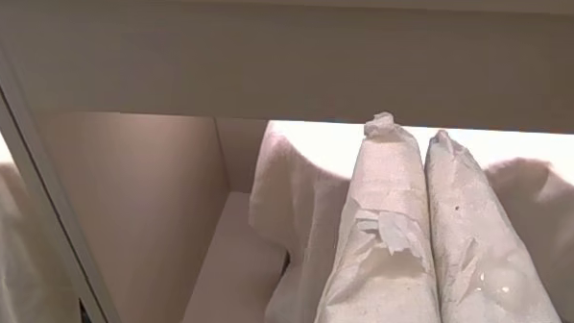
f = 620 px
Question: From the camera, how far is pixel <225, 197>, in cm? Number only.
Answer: 95.0

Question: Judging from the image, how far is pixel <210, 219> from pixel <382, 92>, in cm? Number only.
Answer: 52.2

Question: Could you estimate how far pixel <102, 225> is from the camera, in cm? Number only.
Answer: 59.9

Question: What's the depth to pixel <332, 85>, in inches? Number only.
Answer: 16.3

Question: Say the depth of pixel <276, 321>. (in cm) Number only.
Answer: 74.2

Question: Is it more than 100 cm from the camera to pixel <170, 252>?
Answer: nope

